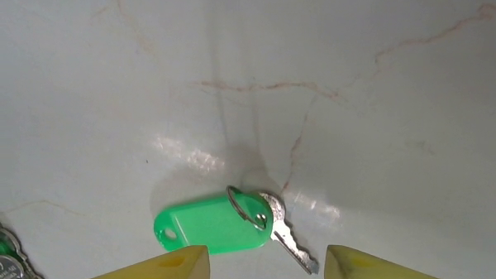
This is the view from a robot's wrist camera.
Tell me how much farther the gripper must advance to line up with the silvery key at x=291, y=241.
Around 22 mm
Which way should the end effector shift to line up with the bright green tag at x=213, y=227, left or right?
Left
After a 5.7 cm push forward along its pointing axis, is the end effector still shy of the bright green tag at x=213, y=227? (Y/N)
N
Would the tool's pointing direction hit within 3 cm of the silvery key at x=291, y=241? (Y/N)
Y
